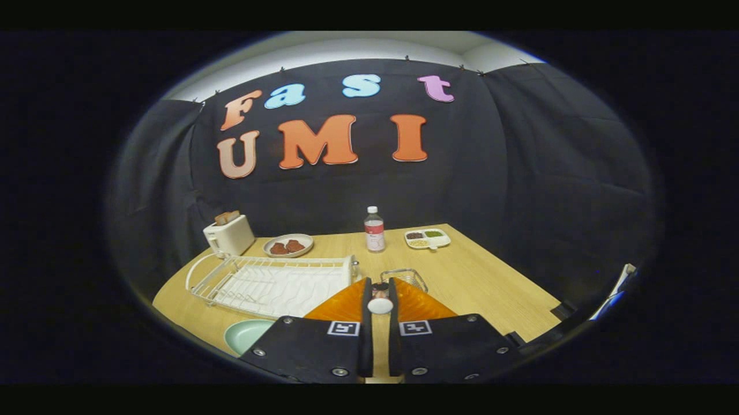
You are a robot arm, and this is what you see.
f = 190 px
The empty dish rack seen at (x=271, y=282) — depth, in inches? Tell me briefly.
Depth: 17.4 inches.
The point at (x=353, y=193) — depth, in inches? Tell me briefly.
Depth: 30.4 inches.
The point at (x=422, y=121) — depth, in inches? Tell me briefly.
Depth: 27.2 inches.
The plate seen at (x=247, y=334) — depth, in inches? Tell me briefly.
Depth: 9.0 inches.
The bottle seen at (x=374, y=230) — depth, in inches? Tell me briefly.
Depth: 23.3 inches.
The point at (x=386, y=110) — depth, in inches? Tell me briefly.
Depth: 26.4 inches.
What distance separates the empty dish rack seen at (x=271, y=282) from the bottle seen at (x=374, y=230), in inches? Tell me briefly.
The distance is about 14.2 inches.
Measure how far the point at (x=353, y=193) and the plate seen at (x=247, y=334) are from each other. Answer in inches. Tell me briefly.
26.6 inches
